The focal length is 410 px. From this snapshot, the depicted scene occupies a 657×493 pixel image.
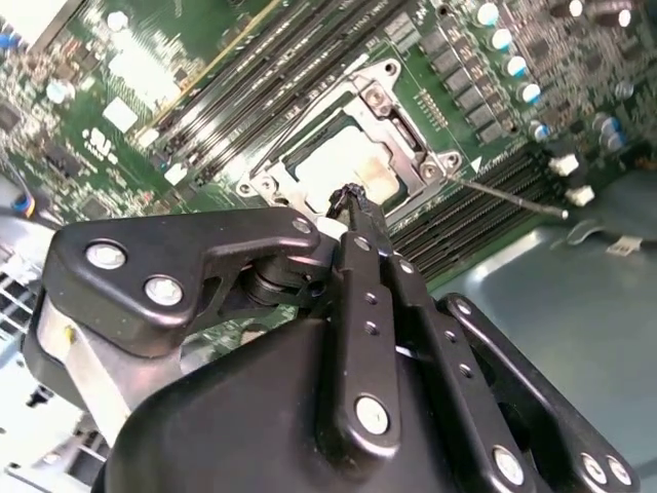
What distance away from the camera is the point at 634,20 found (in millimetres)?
179

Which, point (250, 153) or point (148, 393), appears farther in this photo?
point (250, 153)

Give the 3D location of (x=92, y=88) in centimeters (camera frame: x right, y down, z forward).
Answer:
(-11.4, -7.5, 19.5)

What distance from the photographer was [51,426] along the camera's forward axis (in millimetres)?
190

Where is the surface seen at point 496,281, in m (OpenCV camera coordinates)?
(0.096, 0.022, 0.229)

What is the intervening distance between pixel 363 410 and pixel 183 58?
183mm

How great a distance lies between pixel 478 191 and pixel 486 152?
0.02 m

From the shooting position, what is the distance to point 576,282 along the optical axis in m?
0.19

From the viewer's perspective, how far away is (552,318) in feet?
0.62

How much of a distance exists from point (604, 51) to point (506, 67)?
4.7 centimetres

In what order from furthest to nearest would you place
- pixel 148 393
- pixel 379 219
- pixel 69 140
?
pixel 69 140 > pixel 379 219 > pixel 148 393

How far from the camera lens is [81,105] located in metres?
0.20

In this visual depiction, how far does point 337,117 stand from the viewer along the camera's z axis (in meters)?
0.20

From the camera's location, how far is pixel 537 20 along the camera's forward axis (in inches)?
7.09

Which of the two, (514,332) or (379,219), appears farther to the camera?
(514,332)

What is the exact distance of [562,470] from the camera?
0.270 ft

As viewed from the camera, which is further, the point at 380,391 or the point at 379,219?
the point at 379,219

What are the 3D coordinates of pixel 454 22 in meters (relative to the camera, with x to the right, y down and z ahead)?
(0.057, -0.099, 0.180)

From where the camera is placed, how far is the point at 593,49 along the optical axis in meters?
0.19

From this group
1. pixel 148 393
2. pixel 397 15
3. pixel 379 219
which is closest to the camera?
pixel 148 393

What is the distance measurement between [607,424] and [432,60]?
0.530 feet

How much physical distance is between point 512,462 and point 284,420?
0.04m

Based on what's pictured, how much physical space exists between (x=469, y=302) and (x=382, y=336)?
2.23 inches
